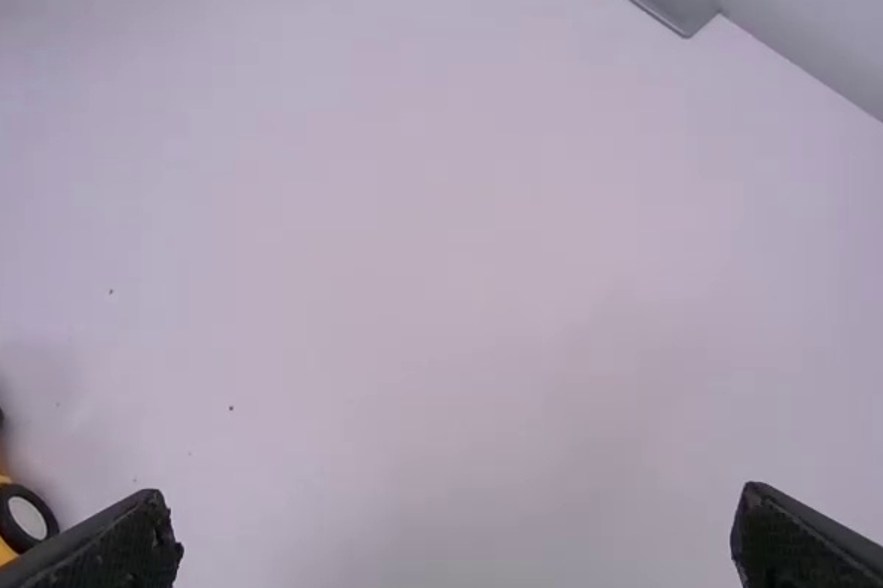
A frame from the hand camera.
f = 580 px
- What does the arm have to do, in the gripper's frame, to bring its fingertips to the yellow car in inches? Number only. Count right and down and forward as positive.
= (-5.4, 2.5, 2.4)
